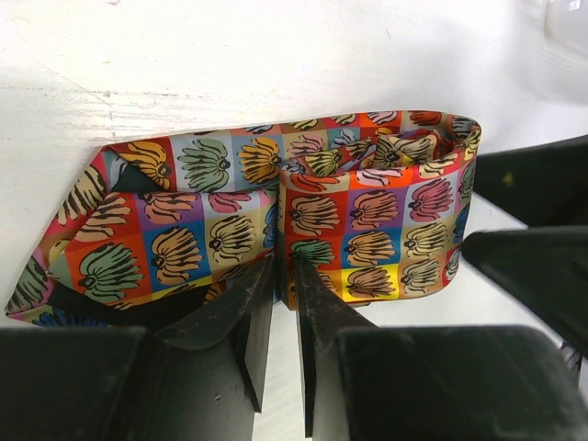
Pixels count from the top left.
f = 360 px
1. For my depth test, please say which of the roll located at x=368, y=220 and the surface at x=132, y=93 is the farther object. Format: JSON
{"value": "roll located at x=368, y=220"}
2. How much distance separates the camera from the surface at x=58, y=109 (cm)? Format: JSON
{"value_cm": 9.9}
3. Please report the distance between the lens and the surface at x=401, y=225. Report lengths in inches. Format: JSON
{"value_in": 5.5}
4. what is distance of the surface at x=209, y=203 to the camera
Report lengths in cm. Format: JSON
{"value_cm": 11.8}
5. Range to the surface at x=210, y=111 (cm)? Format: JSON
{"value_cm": 12.7}
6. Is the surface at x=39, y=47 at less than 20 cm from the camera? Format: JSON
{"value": true}
